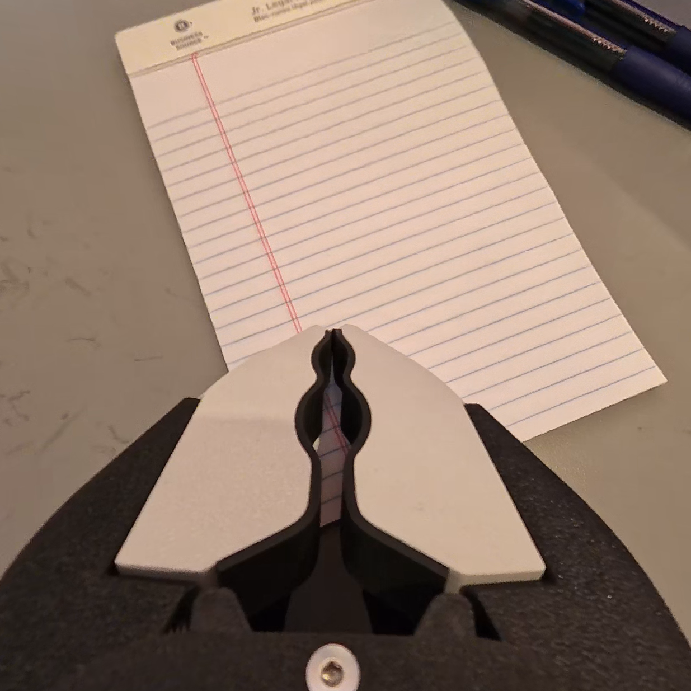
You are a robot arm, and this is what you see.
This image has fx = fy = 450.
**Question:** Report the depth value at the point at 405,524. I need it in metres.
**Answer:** About 0.070 m

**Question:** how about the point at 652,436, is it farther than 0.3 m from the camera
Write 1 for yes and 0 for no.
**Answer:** 0

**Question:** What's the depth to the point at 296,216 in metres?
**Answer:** About 0.164 m

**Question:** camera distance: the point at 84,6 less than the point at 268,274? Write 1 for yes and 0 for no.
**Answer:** 0

